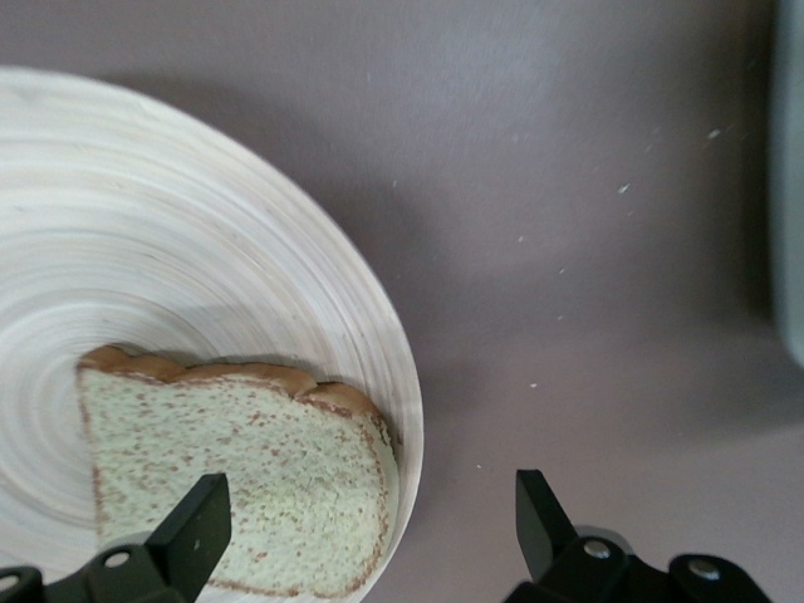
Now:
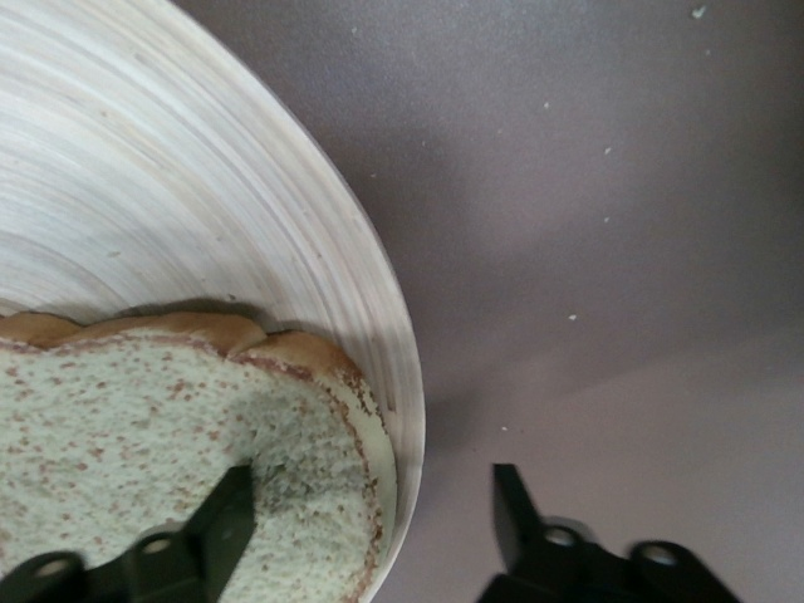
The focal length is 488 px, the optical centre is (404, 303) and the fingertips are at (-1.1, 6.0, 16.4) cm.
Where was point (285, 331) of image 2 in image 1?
[331, 382]
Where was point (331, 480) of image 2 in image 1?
[355, 489]
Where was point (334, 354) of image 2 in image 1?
[365, 402]
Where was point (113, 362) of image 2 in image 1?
[213, 395]
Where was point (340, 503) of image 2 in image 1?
[360, 506]
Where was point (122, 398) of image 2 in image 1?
[214, 421]
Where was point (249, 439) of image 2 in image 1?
[300, 456]
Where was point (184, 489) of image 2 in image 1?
[246, 490]
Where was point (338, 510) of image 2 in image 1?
[358, 512]
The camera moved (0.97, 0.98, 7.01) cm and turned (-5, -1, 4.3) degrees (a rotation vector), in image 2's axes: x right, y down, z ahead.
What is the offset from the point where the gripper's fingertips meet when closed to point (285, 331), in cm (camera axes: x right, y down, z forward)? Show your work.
Match in image 1: (331, 382)
Lens distortion: small
Corrected for the turn = (331, 382) rotated by (5, 1, -4.3) degrees = (345, 344)
Parallax in x = 345 - 285 = 60 px
Pixels from centre = 345 - 404 = -59 px
Depth = (focal length * move right - pixels from centre * move ahead) / parallax = (488 * 0.97 - (-59) * 7.01) / 60 = (473.36 - (-413.59)) / 60 = 886.95 / 60 = 14.8 cm
Right of the camera = (x - centre x) * depth / focal length = (285 - 404) * 14.8 / 488 = -3.6 cm
Down from the camera = (y - centre y) * depth / focal length = (331 - 303) * 14.8 / 488 = 0.8 cm
Offset = (right, down, depth) - fingertips = (-3.6, 0.8, 14.8) - (-1.1, 6.0, 16.4) = (-2.5, -5.2, -1.6) cm
Would the fingertips close on that exact spot? no
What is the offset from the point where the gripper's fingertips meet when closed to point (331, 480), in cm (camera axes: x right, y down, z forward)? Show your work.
Match in image 1: (355, 489)
Lens distortion: small
Corrected for the turn = (355, 489) rotated by (5, 1, -4.3) degrees = (377, 444)
Parallax in x = 377 - 331 = 46 px
Pixels from centre = 377 - 404 = -27 px
Depth = (focal length * move right - pixels from centre * move ahead) / parallax = (488 * 0.97 - (-27) * 7.01) / 46 = (473.36 - (-189.27)) / 46 = 662.63 / 46 = 14.4 cm
Right of the camera = (x - centre x) * depth / focal length = (331 - 404) * 14.4 / 488 = -2.2 cm
Down from the camera = (y - centre y) * depth / focal length = (480 - 303) * 14.4 / 488 = 5.2 cm
Offset = (right, down, depth) - fingertips = (-2.2, 5.2, 14.4) - (-1.1, 6.0, 16.4) = (-1.1, -0.8, -2.0) cm
Would the fingertips close on that exact spot? yes
